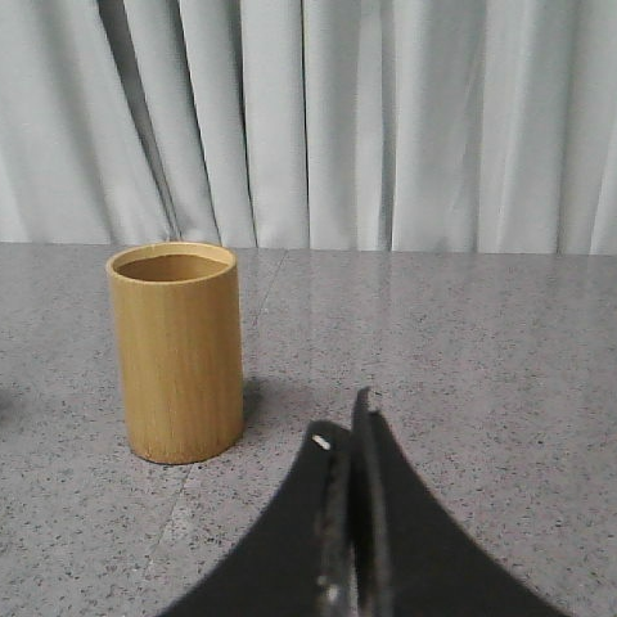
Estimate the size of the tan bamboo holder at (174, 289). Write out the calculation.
True size ≈ 15.0 cm
Edges: (168, 243), (195, 460)
Apparent size = √((195 − 168)² + (460 − 243)²) = 219 px
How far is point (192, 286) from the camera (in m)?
0.381
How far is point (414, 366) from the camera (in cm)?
54.7
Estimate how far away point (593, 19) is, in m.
0.729
